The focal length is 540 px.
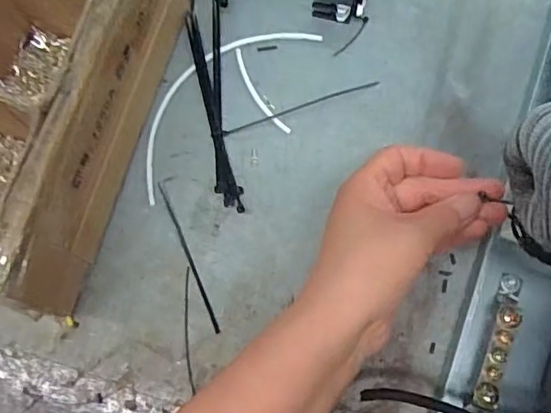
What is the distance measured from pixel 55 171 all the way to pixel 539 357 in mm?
309

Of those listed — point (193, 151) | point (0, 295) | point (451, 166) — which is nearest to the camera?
point (0, 295)

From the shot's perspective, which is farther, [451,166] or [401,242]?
[451,166]

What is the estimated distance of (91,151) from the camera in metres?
0.327

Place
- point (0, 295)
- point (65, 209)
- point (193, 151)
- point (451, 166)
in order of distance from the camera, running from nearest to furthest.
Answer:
point (0, 295), point (65, 209), point (451, 166), point (193, 151)

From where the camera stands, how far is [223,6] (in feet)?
1.341

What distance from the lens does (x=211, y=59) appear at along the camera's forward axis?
40.4 centimetres

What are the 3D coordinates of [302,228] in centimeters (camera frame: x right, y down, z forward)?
(1.9, 1.6, 37.2)

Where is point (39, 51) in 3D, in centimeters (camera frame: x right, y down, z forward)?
(-16.8, -11.0, 38.1)

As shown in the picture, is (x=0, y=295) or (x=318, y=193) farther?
(x=318, y=193)

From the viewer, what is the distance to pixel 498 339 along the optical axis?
0.323 m

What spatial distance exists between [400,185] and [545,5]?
8.06 inches

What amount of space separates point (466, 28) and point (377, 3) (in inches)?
2.78

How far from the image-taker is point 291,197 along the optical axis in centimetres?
37.7

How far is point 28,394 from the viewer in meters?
0.346

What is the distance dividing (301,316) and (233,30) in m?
0.235

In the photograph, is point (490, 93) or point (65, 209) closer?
point (65, 209)

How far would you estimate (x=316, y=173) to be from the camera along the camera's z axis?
1.252 feet

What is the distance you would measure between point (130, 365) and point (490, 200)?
9.94 inches

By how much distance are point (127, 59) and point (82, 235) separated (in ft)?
0.380

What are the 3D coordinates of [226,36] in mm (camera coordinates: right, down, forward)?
(-37, -130, 409)

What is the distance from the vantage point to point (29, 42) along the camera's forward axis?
380 mm

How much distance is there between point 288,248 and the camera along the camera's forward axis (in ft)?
1.210
